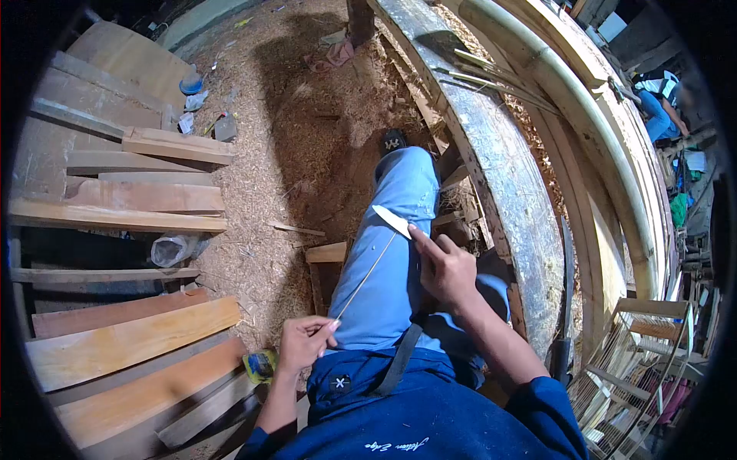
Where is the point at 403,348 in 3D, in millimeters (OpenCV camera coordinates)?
(58, 193, 360)

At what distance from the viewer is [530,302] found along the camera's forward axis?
329 mm

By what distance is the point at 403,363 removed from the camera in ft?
1.129

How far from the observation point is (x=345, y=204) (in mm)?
949

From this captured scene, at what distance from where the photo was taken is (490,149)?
0.350 m

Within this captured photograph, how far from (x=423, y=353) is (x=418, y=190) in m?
0.284

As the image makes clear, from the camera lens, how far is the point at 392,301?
389 millimetres

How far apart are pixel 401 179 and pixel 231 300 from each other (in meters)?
0.799

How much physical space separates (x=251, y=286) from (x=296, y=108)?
83.3 cm

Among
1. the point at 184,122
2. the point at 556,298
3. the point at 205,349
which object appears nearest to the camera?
the point at 556,298

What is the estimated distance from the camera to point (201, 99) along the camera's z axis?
1021 mm

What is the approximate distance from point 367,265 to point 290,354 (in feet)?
0.656

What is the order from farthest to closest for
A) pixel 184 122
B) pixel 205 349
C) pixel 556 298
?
pixel 184 122 > pixel 205 349 > pixel 556 298

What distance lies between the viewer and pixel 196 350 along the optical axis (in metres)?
0.619

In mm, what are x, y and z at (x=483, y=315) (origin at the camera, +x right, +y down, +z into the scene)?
(185, 134, 334)

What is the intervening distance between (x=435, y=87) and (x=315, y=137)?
2.260 ft

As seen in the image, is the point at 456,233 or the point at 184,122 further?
the point at 184,122

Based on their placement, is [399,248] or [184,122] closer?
[399,248]

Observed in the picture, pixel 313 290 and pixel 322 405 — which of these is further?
pixel 313 290

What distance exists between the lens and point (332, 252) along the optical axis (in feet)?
2.360

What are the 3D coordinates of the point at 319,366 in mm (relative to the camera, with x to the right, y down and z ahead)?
(-95, 252, 388)

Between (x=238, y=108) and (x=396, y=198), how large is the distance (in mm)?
1126

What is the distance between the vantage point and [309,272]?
83.2 cm
